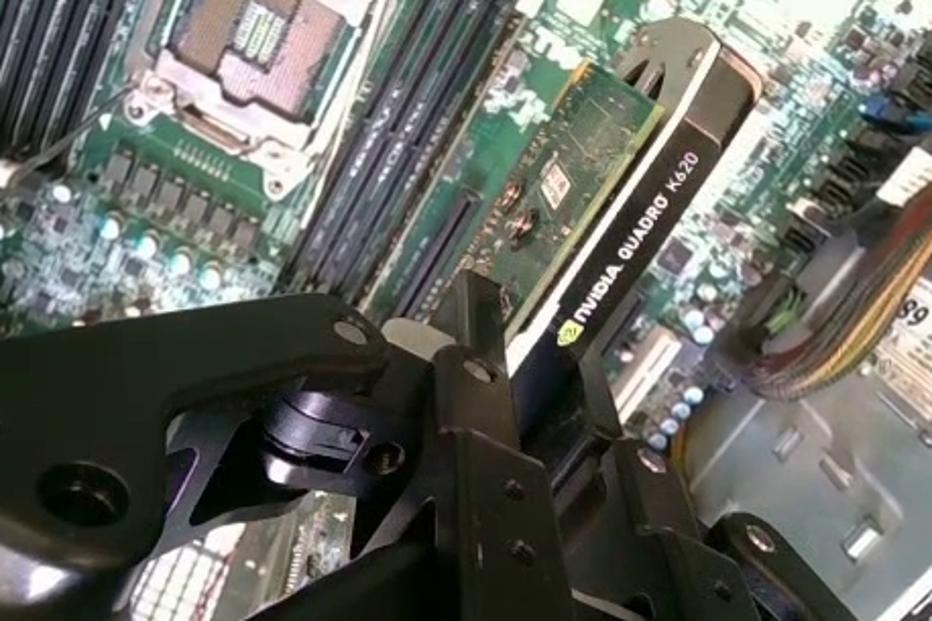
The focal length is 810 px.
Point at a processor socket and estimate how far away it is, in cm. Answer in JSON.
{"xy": [271, 13], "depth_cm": 28.3}
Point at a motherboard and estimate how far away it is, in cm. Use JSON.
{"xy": [222, 94], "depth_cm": 29.2}
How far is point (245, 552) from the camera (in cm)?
30.6
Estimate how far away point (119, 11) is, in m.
0.281
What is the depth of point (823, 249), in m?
0.328
